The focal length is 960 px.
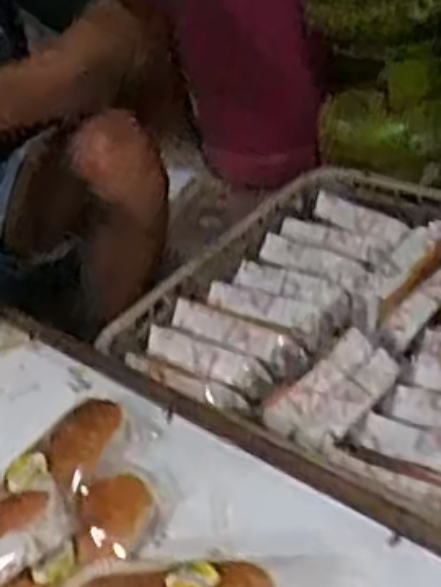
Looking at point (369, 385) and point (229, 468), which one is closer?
point (229, 468)

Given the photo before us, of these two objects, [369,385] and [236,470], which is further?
[369,385]

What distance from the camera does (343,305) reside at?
1.041 m

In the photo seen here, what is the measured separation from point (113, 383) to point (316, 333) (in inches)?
9.26

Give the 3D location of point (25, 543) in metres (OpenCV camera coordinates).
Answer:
(-0.134, 0.173, 0.683)

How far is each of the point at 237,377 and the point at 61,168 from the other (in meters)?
0.348

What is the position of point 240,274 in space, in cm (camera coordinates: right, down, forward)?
(2.4, -2.2, 109.9)

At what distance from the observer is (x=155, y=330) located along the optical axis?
1.041 m

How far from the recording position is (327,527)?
71.3 cm

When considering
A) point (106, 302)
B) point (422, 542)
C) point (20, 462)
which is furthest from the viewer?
point (106, 302)

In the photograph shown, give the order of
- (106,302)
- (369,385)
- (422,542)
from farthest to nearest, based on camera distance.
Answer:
(106,302), (369,385), (422,542)

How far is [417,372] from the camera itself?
2.989 feet

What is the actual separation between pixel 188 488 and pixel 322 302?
345 millimetres

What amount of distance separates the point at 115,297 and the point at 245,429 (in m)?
0.450

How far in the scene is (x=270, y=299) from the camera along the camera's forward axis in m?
1.040

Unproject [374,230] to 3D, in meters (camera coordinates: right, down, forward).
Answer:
(0.184, -0.075, 1.125)

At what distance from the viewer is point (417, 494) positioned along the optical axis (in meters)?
0.774

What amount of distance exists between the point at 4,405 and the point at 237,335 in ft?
0.833

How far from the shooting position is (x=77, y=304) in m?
1.237

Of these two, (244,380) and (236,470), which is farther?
(244,380)

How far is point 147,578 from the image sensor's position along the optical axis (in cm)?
63.1

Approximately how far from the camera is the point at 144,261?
120.8 centimetres

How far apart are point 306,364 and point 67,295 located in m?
0.363
